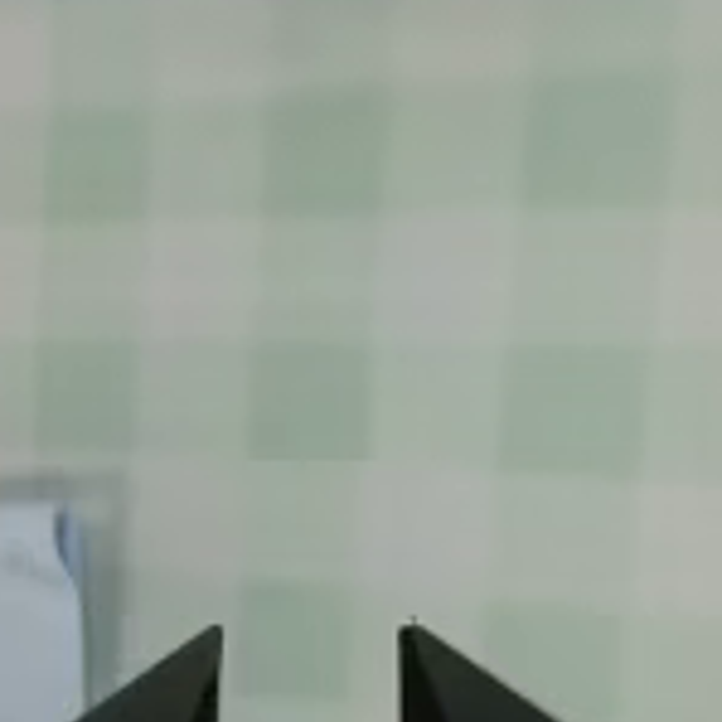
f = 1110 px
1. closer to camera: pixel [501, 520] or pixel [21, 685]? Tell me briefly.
It looks like pixel [501, 520] is nearer.
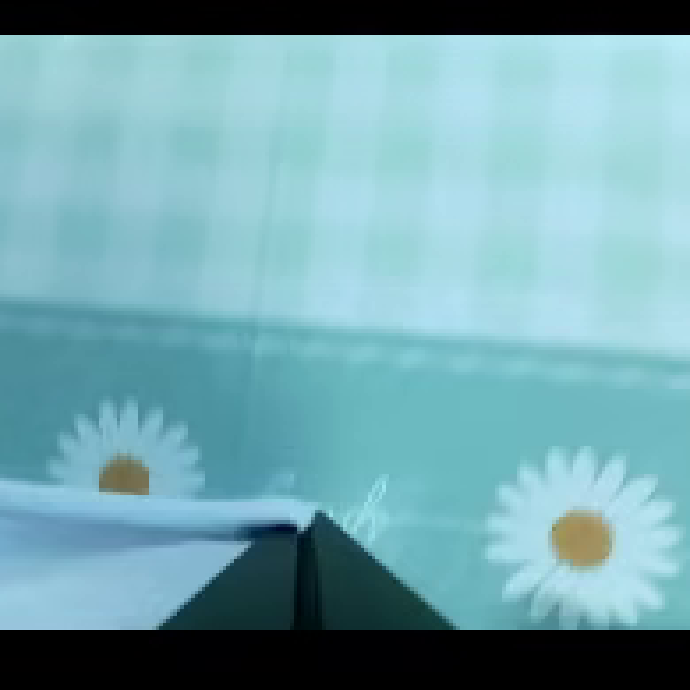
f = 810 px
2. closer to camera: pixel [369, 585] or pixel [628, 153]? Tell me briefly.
It looks like pixel [369, 585] is nearer.
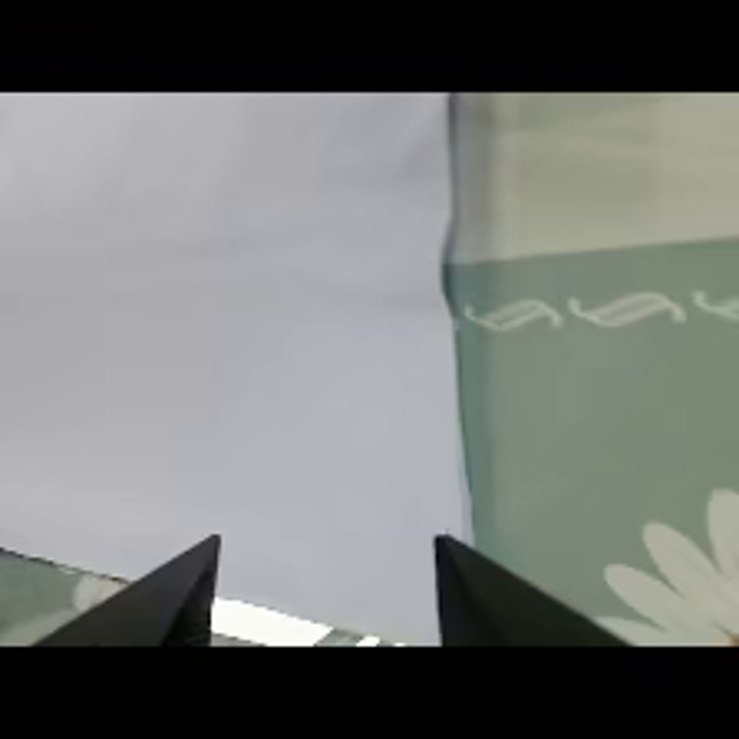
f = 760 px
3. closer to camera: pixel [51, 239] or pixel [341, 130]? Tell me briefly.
It looks like pixel [341, 130] is nearer.
